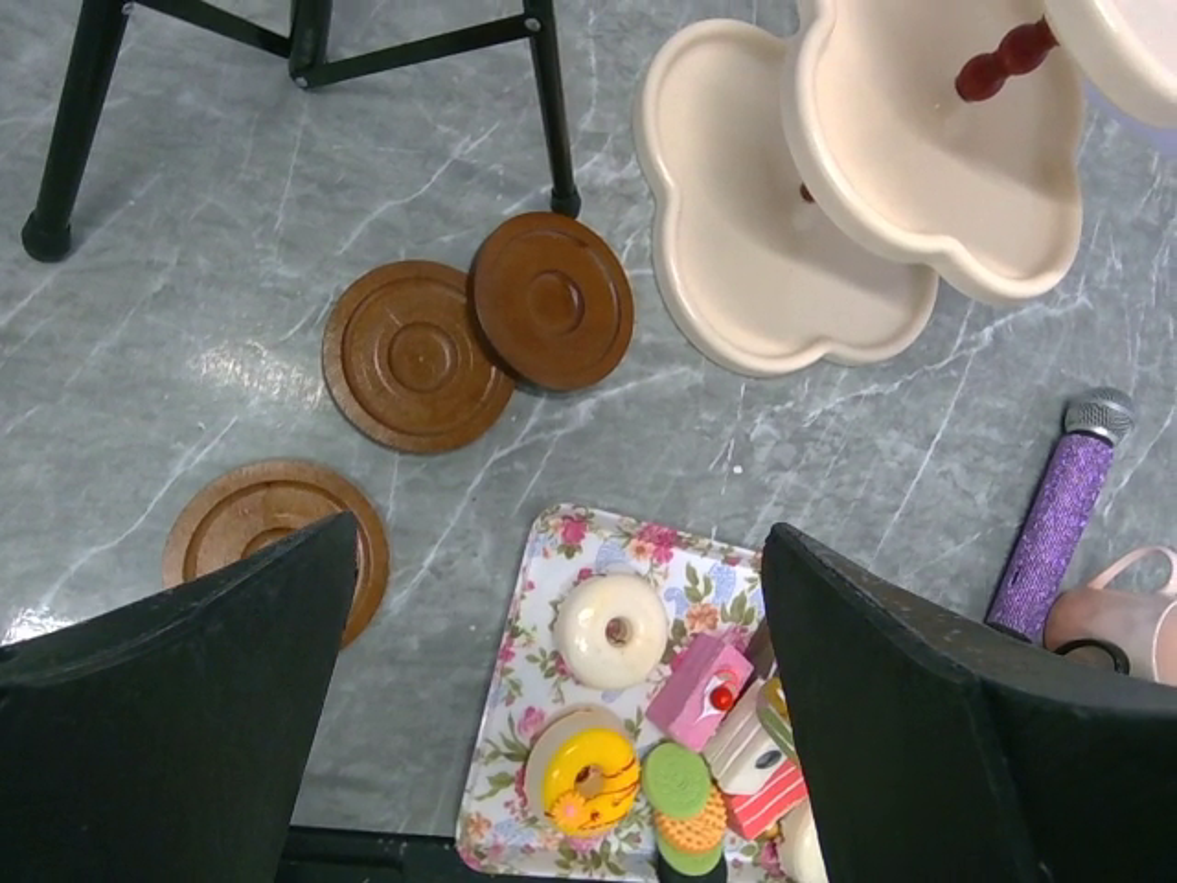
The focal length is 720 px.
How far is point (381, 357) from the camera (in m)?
0.40
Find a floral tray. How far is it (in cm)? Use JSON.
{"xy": [708, 580], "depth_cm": 48.3}
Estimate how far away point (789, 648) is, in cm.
12.8
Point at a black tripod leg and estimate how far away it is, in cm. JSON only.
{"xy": [70, 164], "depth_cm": 29.6}
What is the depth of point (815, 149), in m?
0.35
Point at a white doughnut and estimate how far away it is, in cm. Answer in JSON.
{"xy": [611, 624], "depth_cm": 44.0}
